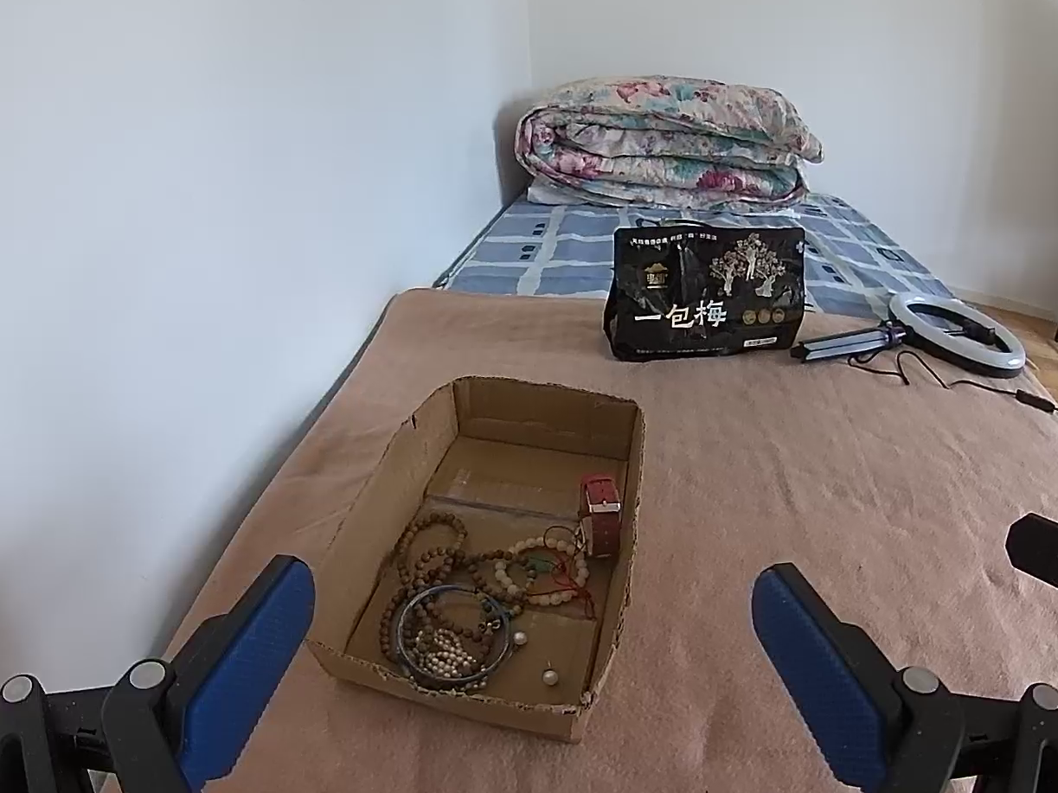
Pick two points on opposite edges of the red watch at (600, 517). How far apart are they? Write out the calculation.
Actual span ≈ 5.4 cm
Edge pixels: (600, 474), (600, 557)
Span in the image = 557 - 474 = 83 px
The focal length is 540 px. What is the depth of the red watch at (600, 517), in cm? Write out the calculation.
Distance = focal length × actual span / span in the image = 540 × 5.4 / 83 = 35.1 cm
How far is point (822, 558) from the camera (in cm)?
34.6
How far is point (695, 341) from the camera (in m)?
0.58
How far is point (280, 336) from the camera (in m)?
0.48
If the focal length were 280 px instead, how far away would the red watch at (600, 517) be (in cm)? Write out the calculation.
Distance = focal length × actual span / span in the image = 280 × 5.4 / 83 = 18.2 cm
